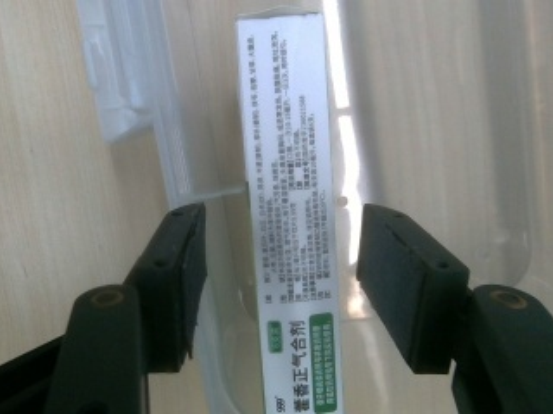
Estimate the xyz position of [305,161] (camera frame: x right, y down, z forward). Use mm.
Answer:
(9, -15, 122)

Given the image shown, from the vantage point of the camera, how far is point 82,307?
0.06 metres

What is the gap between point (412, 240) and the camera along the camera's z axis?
0.08m

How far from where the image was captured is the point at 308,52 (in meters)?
0.12

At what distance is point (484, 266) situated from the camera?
0.24 metres

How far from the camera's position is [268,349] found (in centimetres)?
12.6

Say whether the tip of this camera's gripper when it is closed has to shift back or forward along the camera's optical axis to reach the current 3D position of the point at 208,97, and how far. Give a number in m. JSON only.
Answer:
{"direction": "forward", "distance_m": 0.096}

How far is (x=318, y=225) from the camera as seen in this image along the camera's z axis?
0.12 m

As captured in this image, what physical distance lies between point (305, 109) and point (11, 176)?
0.18 m

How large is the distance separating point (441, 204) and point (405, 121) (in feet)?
0.18

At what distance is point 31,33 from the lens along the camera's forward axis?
19.5cm

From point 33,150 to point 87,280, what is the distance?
0.08m

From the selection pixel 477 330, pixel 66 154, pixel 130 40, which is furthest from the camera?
pixel 66 154

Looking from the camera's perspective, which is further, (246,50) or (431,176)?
(431,176)

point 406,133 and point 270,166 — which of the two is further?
point 406,133

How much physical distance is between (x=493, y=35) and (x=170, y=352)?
238 millimetres

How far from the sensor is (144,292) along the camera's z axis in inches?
2.75

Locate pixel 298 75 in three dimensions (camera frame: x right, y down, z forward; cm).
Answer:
(0.7, -4.1, 11.8)

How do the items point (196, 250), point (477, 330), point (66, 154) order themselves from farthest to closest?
point (66, 154) → point (196, 250) → point (477, 330)

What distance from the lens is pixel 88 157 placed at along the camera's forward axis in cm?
20.7

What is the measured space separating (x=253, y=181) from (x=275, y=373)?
0.07 m

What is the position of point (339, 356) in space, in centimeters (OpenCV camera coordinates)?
(2.1, 5.1, 12.9)

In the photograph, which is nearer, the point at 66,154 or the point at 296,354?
the point at 296,354

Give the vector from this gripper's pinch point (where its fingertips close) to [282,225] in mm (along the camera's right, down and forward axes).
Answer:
(2, -3, 11)

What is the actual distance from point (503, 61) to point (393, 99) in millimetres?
65

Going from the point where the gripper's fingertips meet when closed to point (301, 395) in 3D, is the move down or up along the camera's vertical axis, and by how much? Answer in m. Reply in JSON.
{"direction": "down", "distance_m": 0.056}

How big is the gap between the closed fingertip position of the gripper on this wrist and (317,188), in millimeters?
22
